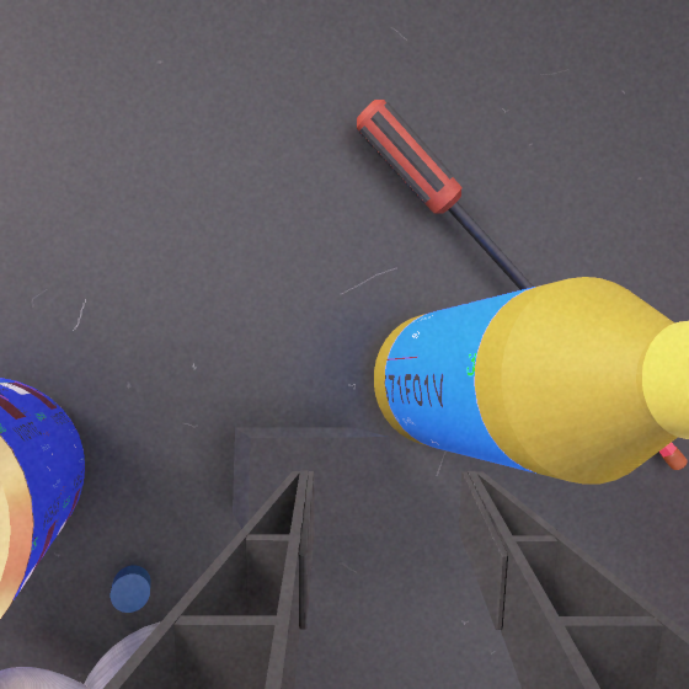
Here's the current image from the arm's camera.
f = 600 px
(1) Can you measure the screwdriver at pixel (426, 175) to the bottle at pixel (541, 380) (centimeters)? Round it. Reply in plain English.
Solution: I get 14 centimetres.
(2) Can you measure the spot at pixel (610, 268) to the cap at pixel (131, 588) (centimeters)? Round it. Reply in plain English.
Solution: I get 28 centimetres.
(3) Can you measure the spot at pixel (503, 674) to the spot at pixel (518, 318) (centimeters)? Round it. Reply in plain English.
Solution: I get 21 centimetres.
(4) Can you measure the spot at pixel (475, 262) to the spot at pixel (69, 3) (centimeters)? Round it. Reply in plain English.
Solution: I get 22 centimetres.
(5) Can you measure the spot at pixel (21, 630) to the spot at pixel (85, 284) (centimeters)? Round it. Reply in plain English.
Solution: I get 14 centimetres.
